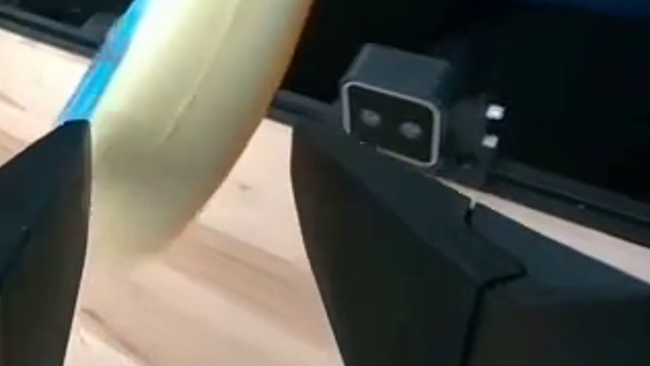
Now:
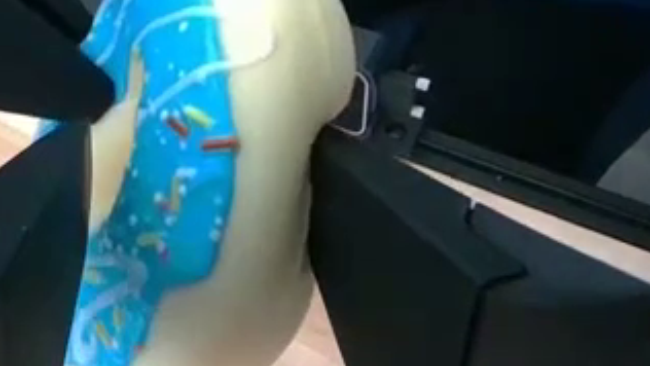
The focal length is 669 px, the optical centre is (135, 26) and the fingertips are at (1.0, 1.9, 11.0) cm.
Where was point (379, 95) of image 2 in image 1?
[450, 124]
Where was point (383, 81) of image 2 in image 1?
[454, 110]
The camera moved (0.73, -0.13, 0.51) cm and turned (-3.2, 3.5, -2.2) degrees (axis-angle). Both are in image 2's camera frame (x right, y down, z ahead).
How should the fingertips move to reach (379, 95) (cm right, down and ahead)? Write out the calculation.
Same point in image 1: (450, 124)
Lens distortion: small, but the parallax is too slight for a reliable depth
Depth ≈ 29.0 cm
Right of the camera = (x - centre x) · depth / focal length = (379 - 135) · 29.0 / 669 = 10.6 cm
Down from the camera = (y - centre y) · depth / focal length = (95 - 26) · 29.0 / 669 = 3.0 cm
Offset = (right, down, depth) - fingertips = (10.6, 3.0, 29.0) - (1.0, 1.9, 11.0) = (9.6, 1.1, 18.0) cm
Between the fingers? no
